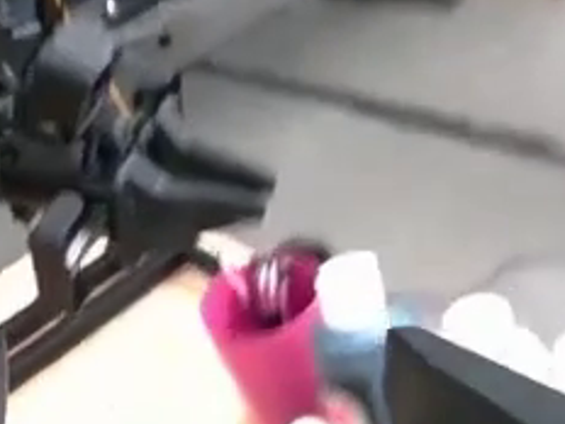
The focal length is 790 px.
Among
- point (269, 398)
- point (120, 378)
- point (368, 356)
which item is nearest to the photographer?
point (368, 356)

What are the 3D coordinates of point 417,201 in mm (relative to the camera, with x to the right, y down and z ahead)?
(343, -28, 2185)

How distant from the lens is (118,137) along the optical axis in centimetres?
42.4

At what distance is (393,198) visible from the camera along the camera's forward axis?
87.50 inches

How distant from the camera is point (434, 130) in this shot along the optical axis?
2.45 m

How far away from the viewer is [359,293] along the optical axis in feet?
1.24

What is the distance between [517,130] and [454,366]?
2322mm

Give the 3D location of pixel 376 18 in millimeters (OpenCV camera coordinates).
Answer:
(352, -760, 3235)

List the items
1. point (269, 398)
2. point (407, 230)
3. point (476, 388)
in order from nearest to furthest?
point (476, 388) → point (269, 398) → point (407, 230)

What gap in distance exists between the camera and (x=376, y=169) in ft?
7.76

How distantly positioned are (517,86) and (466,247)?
29.87 inches

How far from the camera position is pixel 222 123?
288.1cm

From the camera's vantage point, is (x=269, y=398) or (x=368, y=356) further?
(x=269, y=398)

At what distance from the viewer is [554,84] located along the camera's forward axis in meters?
2.48

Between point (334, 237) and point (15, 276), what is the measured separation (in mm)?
1402

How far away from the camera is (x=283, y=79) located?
9.981 feet

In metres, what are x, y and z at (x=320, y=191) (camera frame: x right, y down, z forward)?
(0.099, -0.059, 2.352)

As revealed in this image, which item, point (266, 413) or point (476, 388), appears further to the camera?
point (266, 413)

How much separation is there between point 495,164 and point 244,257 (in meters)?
1.62

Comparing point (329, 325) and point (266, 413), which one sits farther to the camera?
point (266, 413)

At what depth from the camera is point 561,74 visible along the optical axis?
8.206 feet

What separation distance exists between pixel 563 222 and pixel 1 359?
1.98m

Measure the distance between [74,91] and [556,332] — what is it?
147.7cm
